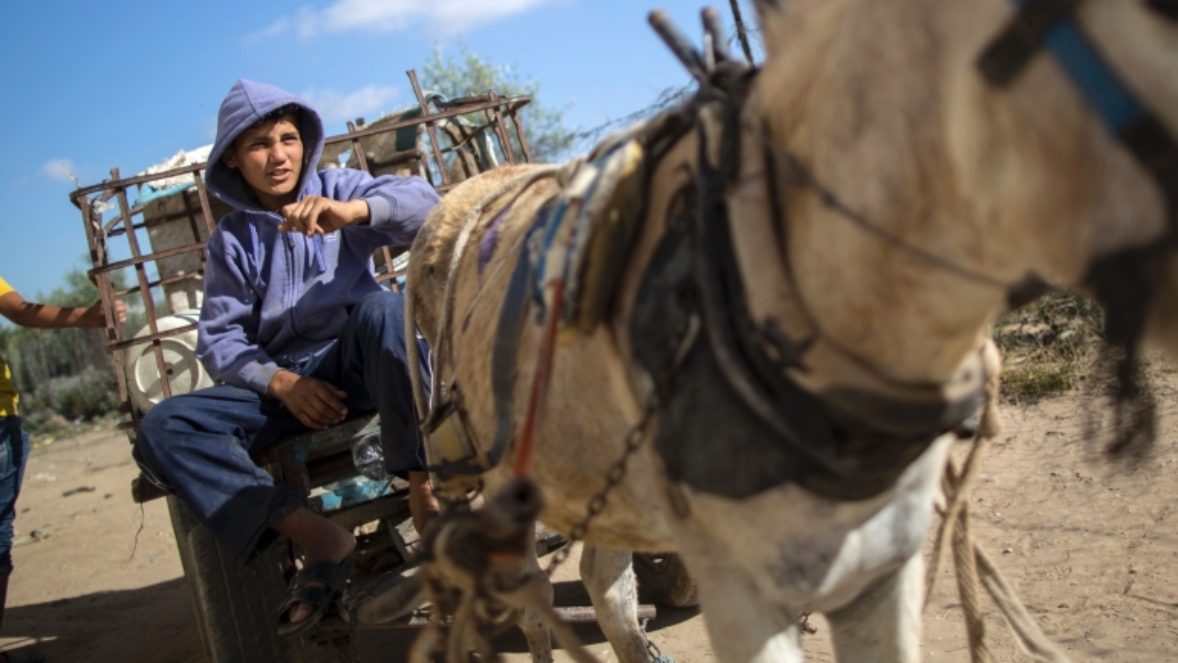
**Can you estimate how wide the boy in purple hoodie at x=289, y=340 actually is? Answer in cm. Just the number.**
45.9

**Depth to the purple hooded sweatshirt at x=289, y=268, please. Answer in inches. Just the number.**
89.0

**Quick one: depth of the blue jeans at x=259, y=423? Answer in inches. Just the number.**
85.9

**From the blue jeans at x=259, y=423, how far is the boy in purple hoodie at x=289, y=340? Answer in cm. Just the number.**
18.7

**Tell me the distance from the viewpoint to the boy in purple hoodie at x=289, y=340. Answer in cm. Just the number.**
228.1

